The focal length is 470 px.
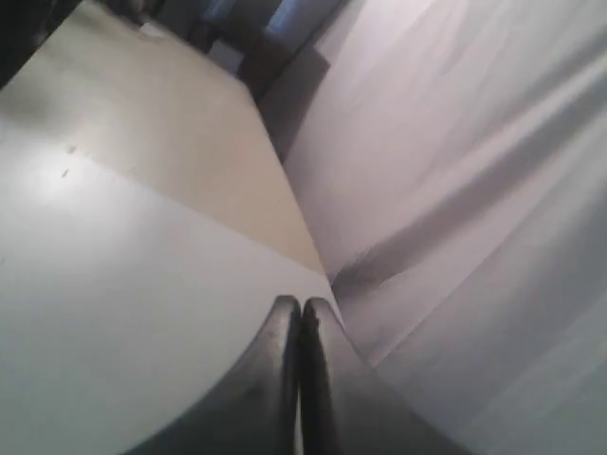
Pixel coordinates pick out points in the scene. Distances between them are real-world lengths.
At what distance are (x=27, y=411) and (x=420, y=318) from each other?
677mm

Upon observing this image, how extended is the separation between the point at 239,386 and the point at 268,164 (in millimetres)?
1276

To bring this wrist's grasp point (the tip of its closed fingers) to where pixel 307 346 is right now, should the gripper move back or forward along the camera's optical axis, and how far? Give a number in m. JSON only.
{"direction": "back", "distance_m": 0.026}

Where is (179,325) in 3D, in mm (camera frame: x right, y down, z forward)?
(-144, 137, 550)

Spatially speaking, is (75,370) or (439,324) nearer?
(75,370)

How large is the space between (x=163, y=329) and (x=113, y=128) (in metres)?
0.457

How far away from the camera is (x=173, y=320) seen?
548 mm

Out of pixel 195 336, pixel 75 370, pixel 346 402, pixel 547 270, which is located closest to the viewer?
pixel 346 402

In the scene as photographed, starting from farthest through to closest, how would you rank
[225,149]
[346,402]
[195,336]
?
[225,149]
[195,336]
[346,402]

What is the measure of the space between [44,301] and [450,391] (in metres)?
0.605

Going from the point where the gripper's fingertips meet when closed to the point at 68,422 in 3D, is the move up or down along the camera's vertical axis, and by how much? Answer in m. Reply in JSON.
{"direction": "down", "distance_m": 0.135}

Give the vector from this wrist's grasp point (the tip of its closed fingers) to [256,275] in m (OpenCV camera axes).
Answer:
(-0.077, 0.080, 0.669)

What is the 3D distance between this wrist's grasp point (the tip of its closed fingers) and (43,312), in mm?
400

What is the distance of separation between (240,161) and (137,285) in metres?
0.671

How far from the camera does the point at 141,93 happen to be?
3.499 feet

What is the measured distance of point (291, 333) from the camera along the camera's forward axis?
0.095 metres

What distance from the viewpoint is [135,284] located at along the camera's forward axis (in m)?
0.553

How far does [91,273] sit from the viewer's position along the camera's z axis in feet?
1.701

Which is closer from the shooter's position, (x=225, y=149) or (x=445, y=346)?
(x=445, y=346)

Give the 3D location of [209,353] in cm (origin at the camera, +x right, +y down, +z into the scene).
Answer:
(-10.8, 16.7, 54.3)

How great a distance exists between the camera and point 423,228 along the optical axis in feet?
3.302

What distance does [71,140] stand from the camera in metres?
0.711

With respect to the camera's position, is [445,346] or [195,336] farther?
[445,346]

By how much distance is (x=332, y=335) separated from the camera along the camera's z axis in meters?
0.095

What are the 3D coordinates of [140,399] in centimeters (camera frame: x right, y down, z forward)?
(-14.7, 17.4, 43.0)

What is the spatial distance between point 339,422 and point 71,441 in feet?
1.229

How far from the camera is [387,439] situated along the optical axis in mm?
62
